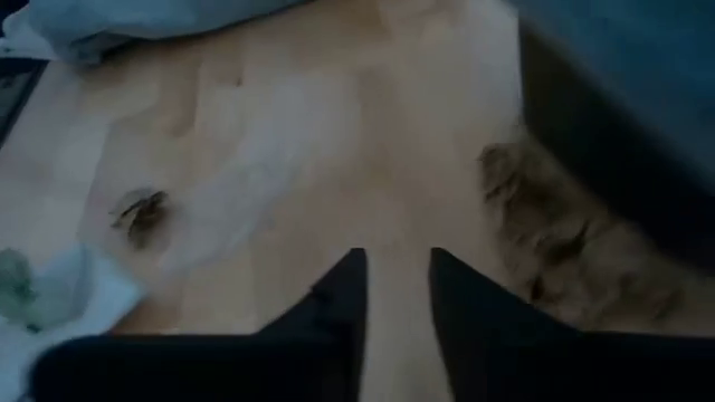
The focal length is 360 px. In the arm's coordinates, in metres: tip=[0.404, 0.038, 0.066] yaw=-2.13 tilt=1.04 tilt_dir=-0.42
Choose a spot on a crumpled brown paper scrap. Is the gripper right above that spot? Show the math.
Crumpled brown paper scrap: pixel (547, 225)
Where the gripper would land: (421, 334)
Offset right in the image ≈ 0.065 m
Offset up in the image ≈ 0.047 m
Image right, in the arm's axes = (cos(yaw), sin(yaw)) = (cos(-2.13), sin(-2.13)) = (-0.531, -0.848)
Image up, in the arm's axes = (-sin(yaw), cos(yaw)) = (0.848, -0.531)
Move = offset right × image right + offset up × image up = 0.065 × (-0.531, -0.848) + 0.047 × (0.848, -0.531) = (0.005, -0.080) m
Target = tip + move = (0.404, 0.038) + (0.005, -0.080) = (0.409, -0.042) m
Distance to move = √(0.005² + (-0.080)²) = 0.080 m
Lined up (within 0.02 m)? 0.080 ≥ 0.02, so no
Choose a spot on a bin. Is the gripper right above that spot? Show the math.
Bin: pixel (626, 158)
Where the gripper would land: (421, 334)
Offset right in the image ≈ 0.090 m
Offset up in the image ≈ 0.050 m
Image right, in the arm's axes = (cos(yaw), sin(yaw)) = (cos(-2.13), sin(-2.13)) = (-0.531, -0.848)
Image up, in the arm's axes = (-sin(yaw), cos(yaw)) = (0.848, -0.531)
Move = offset right × image right + offset up × image up = 0.090 × (-0.531, -0.848) + 0.050 × (0.848, -0.531) = (-0.005, -0.103) m
Target = tip + move = (0.404, 0.038) + (-0.005, -0.103) = (0.399, -0.065) m
Distance to move = √((-0.005)² + (-0.103)²) = 0.103 m
Lined up (within 0.02 m)? 0.103 ≥ 0.02, so no
